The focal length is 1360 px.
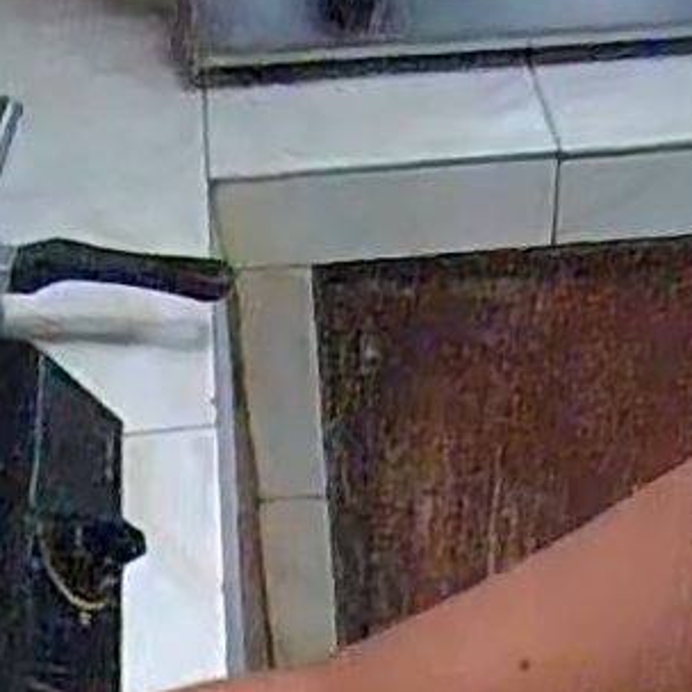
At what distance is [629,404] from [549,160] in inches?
12.27

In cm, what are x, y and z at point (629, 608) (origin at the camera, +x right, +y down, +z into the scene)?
(7.2, 6.7, 34.2)

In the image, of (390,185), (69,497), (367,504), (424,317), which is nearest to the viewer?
(69,497)

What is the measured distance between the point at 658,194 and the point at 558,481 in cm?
35.2

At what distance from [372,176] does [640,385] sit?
1.257ft

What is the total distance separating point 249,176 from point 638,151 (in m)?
0.33

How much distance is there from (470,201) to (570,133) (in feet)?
0.34

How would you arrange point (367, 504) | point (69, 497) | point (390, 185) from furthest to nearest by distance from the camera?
point (367, 504) > point (390, 185) > point (69, 497)

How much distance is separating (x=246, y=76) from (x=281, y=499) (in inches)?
16.42

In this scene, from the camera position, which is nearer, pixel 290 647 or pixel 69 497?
pixel 69 497

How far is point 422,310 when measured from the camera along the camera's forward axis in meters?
1.24

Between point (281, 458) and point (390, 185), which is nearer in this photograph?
point (390, 185)

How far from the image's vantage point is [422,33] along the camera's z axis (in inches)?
46.96

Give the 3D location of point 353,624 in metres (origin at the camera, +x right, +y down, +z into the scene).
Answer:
(0.009, 0.295, 1.428)

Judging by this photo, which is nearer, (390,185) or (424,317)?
(390,185)

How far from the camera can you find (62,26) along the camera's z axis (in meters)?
1.34

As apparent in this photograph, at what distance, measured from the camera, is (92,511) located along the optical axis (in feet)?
2.40

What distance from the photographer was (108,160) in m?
1.17

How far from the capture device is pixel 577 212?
3.856ft

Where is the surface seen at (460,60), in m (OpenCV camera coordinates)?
(0.102, -0.252, 1.203)

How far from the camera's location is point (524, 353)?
1.29 metres

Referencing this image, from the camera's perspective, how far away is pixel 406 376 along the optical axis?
50.89 inches

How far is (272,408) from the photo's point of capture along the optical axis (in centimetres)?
129.9
